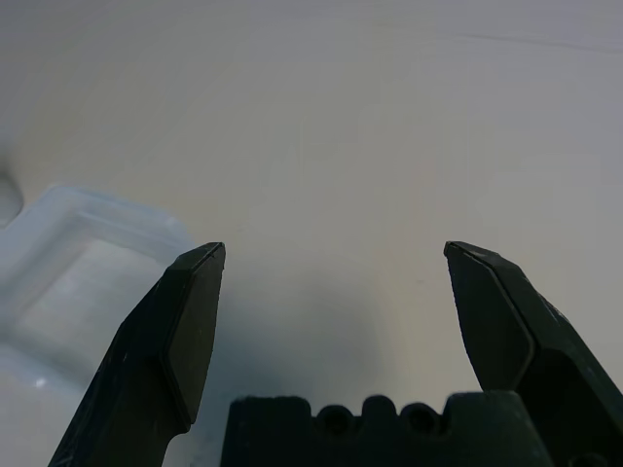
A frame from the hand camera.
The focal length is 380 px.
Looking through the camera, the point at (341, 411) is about 0.06 metres away.
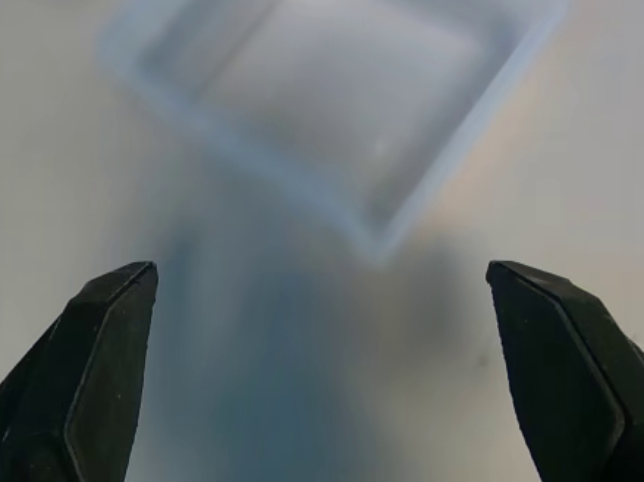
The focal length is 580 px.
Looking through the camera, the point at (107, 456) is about 0.09 metres away.
